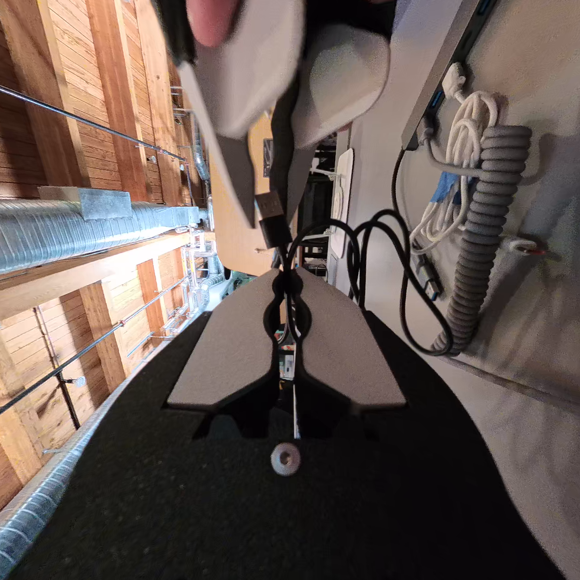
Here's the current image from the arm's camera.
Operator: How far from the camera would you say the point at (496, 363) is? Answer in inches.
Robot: 5.5 in
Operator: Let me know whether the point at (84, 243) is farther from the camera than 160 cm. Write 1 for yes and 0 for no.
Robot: 1
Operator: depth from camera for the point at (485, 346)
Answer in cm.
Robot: 14.7 cm
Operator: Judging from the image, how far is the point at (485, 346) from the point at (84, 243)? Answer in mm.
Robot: 2842 mm
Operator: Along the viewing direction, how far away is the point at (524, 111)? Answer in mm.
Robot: 126 mm
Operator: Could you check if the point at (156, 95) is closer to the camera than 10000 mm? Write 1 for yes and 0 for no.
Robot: 1
